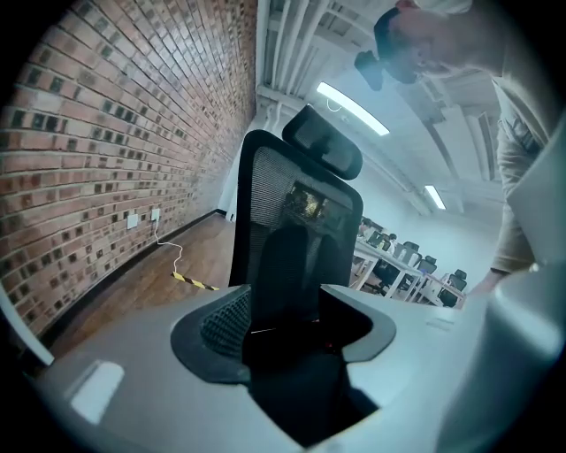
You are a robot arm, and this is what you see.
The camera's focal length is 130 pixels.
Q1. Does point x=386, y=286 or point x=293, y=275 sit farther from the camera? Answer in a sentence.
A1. It would be point x=386, y=286.

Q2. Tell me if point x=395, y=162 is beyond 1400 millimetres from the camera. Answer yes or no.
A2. yes

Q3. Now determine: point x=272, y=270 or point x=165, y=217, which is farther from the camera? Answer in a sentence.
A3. It's point x=165, y=217.

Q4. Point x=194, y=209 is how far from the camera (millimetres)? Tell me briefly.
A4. Looks like 1553 millimetres.

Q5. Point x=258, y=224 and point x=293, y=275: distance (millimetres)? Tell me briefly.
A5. Around 162 millimetres.

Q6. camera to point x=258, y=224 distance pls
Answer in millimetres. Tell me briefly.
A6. Roughly 292 millimetres.

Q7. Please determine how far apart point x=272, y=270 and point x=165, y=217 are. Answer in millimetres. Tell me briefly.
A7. approx 1276 millimetres

